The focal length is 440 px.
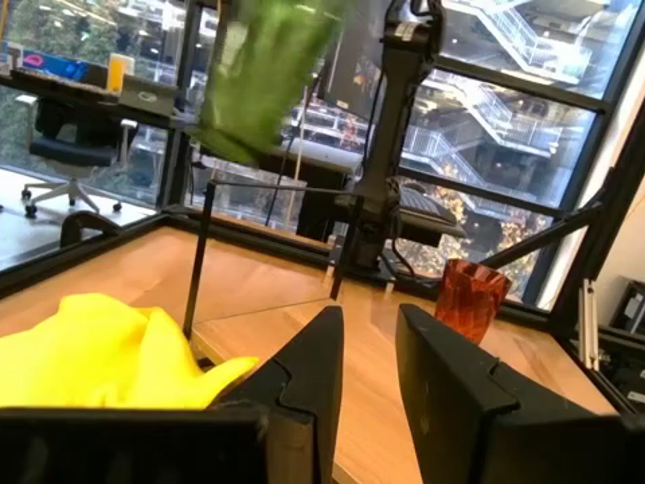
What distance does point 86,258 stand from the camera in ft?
1.81

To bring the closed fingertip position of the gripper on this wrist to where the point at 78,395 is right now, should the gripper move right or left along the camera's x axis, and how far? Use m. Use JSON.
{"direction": "left", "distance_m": 0.173}

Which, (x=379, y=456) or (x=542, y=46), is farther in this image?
(x=542, y=46)

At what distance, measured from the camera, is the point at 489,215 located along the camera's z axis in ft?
9.03

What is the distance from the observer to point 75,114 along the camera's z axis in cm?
202.5

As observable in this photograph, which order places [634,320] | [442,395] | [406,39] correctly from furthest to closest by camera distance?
[634,320] → [406,39] → [442,395]

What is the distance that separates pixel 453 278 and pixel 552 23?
2699 millimetres

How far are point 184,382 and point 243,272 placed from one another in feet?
1.13

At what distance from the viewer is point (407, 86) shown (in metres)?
0.63

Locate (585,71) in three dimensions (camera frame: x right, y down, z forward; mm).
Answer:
(1593, -1030, 2604)

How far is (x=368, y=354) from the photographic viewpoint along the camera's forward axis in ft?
1.41

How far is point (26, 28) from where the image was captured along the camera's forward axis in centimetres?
251.6

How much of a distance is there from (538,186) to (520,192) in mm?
115

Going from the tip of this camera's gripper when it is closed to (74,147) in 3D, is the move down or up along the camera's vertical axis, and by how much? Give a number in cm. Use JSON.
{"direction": "up", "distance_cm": 45.3}

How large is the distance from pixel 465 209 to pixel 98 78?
2118mm

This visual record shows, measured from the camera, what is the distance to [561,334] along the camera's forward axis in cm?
69.9

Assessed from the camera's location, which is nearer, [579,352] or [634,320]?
[579,352]

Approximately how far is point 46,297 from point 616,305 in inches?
91.06

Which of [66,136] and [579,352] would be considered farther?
[66,136]

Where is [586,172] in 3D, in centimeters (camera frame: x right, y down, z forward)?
(162.4, -42.5, 264.1)

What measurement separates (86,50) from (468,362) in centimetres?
305.9

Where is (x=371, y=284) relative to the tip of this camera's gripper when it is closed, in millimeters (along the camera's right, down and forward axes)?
(70, 50, 614)

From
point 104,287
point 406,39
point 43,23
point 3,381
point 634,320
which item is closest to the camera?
point 3,381

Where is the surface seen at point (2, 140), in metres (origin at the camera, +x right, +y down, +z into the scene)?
(-1.810, -0.572, 2.459)

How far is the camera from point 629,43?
2520mm

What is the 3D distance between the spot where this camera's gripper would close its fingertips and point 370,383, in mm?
289

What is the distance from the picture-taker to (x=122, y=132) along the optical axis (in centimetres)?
208.8
